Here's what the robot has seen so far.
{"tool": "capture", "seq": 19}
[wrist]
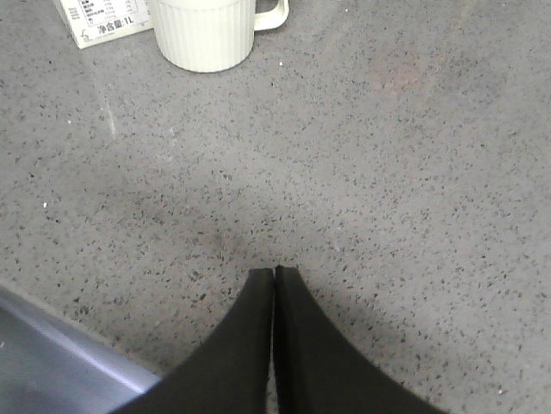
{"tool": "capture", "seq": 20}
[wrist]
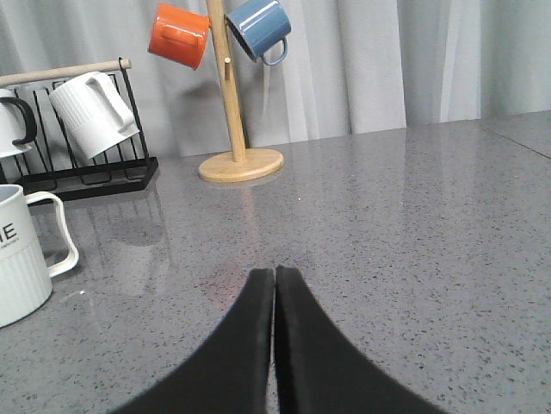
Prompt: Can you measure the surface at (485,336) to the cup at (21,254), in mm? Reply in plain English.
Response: Going straight from the surface at (485,336) to the cup at (21,254) covers 334 mm.

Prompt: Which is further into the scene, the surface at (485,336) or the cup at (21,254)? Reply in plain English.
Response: Looking at the surface at (485,336) and the cup at (21,254), the one further back is the cup at (21,254).

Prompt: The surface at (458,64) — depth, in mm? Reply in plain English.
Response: The z-distance from the camera to the surface at (458,64) is 684 mm.

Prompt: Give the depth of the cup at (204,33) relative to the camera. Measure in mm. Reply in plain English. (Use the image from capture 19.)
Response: The z-distance from the camera to the cup at (204,33) is 285 mm.

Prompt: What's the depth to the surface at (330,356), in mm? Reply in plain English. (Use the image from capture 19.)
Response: Looking through the camera, the surface at (330,356) is about 72 mm away.

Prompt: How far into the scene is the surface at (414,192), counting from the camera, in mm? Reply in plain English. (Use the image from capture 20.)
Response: Relative to the camera, the surface at (414,192) sits at a depth of 479 mm.

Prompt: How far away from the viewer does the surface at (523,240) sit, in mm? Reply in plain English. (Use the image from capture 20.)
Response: Relative to the camera, the surface at (523,240) sits at a depth of 359 mm.

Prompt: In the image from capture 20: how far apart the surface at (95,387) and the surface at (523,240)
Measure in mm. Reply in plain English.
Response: The Euclidean distance from the surface at (95,387) to the surface at (523,240) measures 342 mm.

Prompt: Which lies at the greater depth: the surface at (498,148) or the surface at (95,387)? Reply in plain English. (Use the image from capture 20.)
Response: Of the surface at (498,148) and the surface at (95,387), the more distant from the viewpoint is the surface at (498,148).

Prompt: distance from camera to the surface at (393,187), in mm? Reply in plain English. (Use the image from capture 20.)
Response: The camera sees the surface at (393,187) at a depth of 499 mm.

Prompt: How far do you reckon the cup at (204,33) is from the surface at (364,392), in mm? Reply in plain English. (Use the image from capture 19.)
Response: The distance of the cup at (204,33) from the surface at (364,392) is about 269 mm.

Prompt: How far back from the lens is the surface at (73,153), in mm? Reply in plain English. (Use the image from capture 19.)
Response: From the lens, the surface at (73,153) is about 266 mm away.

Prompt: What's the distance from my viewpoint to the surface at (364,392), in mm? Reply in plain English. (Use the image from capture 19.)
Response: Looking through the camera, the surface at (364,392) is about 61 mm away.

